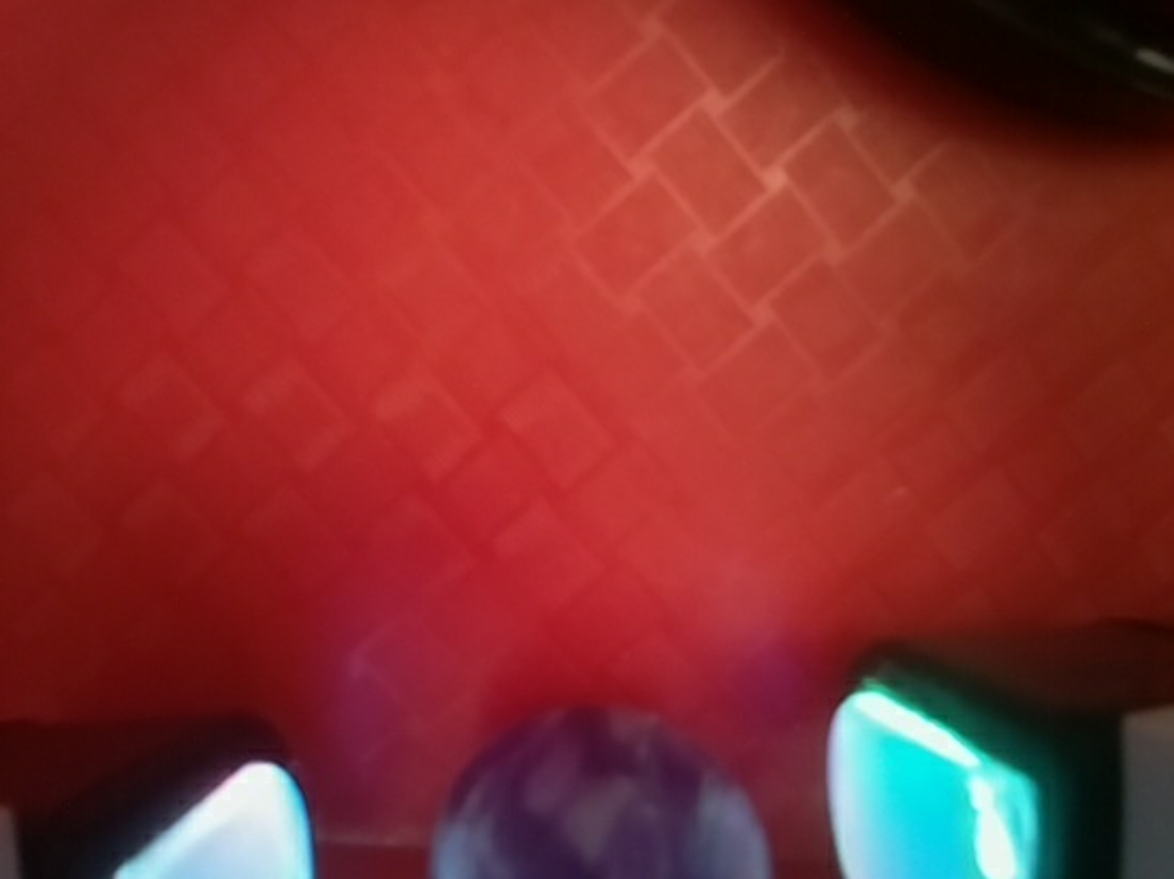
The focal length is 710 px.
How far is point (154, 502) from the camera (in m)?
0.062
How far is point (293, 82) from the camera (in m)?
0.057
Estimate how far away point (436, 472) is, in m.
0.062
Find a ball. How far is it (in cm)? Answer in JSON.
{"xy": [603, 854], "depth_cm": 4.5}
